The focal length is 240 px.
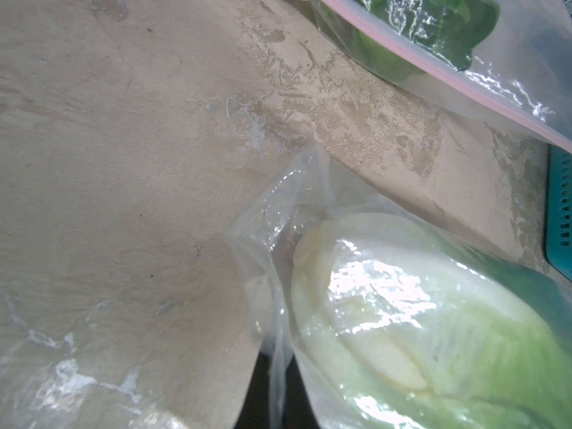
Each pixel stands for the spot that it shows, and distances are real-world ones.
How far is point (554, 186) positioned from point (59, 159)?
49.6 cm

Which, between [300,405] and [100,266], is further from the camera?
[100,266]

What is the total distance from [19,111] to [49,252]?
0.067 meters

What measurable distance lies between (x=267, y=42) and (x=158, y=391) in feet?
0.716

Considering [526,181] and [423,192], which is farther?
[526,181]

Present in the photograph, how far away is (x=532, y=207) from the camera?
0.308 meters

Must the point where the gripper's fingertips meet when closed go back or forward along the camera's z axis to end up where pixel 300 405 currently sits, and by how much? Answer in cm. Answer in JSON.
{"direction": "back", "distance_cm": 3.3}

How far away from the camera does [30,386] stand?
0.104 m

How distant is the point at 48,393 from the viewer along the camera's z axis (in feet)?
0.350

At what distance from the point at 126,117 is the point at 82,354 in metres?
0.116

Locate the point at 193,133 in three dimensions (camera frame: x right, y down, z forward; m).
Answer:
(-0.057, -0.047, 0.146)

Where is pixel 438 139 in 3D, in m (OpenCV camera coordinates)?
(0.153, -0.071, 0.246)

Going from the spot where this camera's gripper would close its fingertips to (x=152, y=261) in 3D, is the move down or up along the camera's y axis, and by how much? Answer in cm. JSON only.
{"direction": "up", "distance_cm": 2.4}

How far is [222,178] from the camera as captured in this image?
150 mm

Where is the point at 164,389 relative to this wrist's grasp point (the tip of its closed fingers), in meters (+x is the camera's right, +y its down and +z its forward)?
(-0.060, 0.037, 0.029)

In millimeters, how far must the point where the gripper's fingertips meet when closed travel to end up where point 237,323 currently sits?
55

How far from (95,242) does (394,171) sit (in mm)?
219

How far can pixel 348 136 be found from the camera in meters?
0.198

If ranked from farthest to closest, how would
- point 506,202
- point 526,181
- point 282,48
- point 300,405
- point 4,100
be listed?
point 526,181 > point 506,202 > point 282,48 > point 4,100 > point 300,405

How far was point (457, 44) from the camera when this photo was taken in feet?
0.519

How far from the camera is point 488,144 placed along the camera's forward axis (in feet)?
0.928

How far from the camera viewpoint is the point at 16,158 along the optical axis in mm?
110

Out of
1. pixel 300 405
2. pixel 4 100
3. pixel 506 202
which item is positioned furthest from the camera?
pixel 506 202

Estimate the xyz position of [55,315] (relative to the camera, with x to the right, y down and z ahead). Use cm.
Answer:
(-10.9, 4.5, 11.0)

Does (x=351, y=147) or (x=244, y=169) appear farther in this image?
(x=351, y=147)

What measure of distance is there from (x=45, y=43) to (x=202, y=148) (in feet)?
0.301

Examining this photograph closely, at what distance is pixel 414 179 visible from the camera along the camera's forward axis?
0.224m
